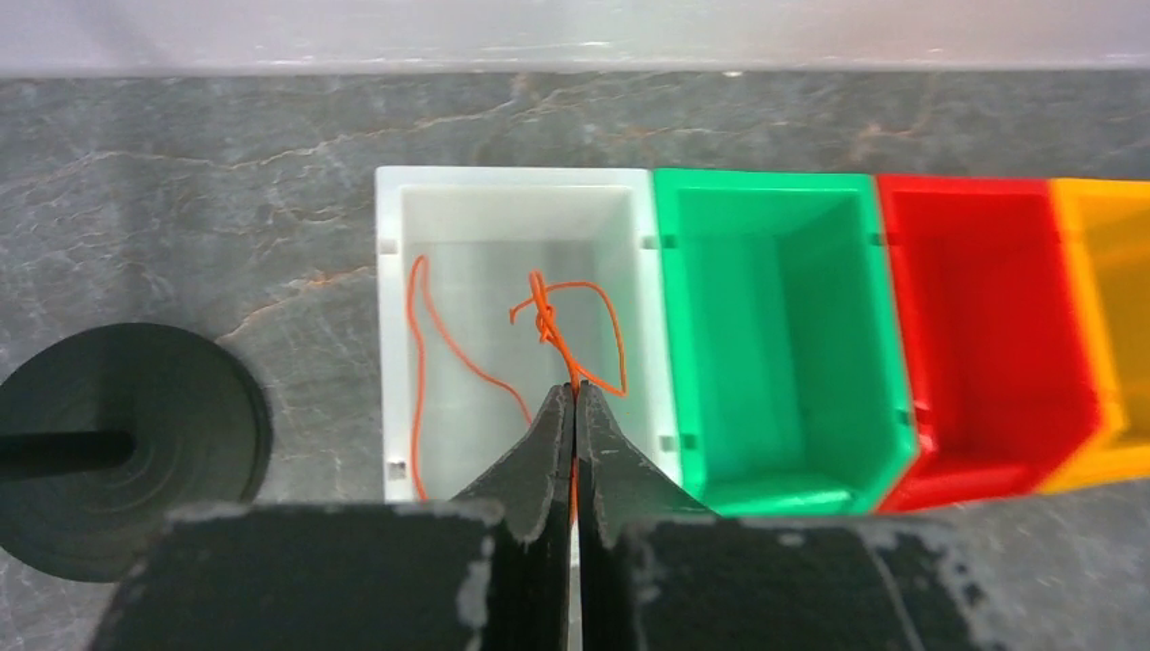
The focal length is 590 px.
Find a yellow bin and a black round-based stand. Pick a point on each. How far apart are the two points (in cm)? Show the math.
Yellow bin: at (1104, 206), depth ≈ 34.6 cm
Black round-based stand: at (133, 410), depth ≈ 25.8 cm
Difference across the image ≈ 52.5 cm
Depth difference = 34.6 - 25.8 = 8.8 cm
Straight-line distance = √(difference across the image² + depth difference²) = √(52.5² + 8.8²) = 53.2 cm
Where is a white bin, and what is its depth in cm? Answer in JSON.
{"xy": [497, 223], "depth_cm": 29.4}
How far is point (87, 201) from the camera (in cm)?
28.5
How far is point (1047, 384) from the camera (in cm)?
33.0
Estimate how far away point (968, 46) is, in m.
0.408
